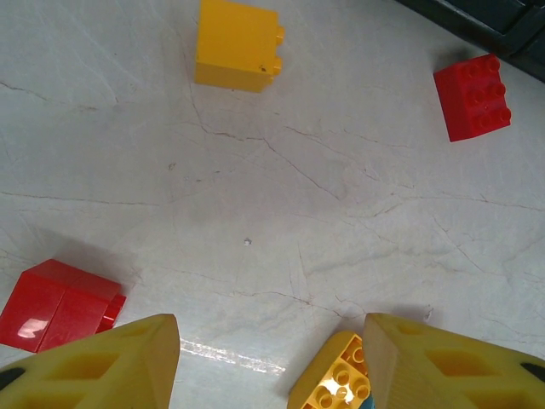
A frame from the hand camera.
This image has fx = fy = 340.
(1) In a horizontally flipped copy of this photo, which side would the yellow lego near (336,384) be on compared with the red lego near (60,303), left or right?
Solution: Left
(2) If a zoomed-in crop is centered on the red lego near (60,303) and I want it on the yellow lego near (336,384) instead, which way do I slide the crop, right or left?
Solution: Right
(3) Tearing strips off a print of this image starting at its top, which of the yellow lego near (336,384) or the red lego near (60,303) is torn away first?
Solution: The red lego
